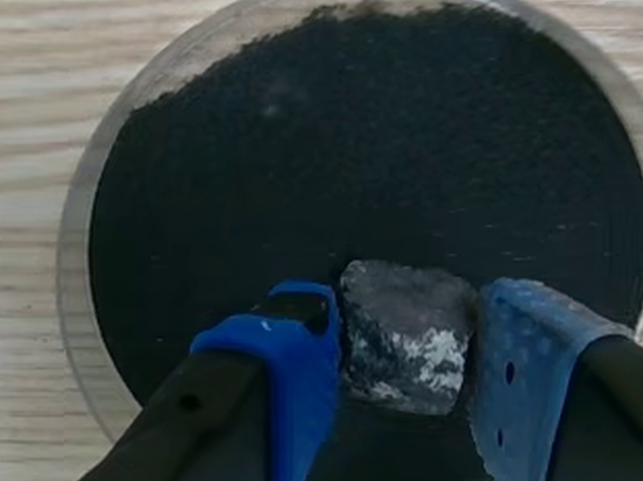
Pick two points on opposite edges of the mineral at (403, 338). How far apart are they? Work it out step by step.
Actual span ~ 2.1 cm
Opposite edges: (343, 330), (468, 347)
Span in pixels = sqrt((468 - 343)**2 + (347 - 330)**2) = 126 px
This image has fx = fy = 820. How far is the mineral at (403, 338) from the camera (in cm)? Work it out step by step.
Distance = focal length * actual span / span in pixels = 820 * 2.1 / 126 = 13.7 cm
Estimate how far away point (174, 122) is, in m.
0.12
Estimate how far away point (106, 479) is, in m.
0.09
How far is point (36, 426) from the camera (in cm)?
13.5
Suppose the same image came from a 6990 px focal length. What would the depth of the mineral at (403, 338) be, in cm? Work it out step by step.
Distance = focal length * actual span / span in pixels = 6990 * 2.1 / 126 = 116.5 cm
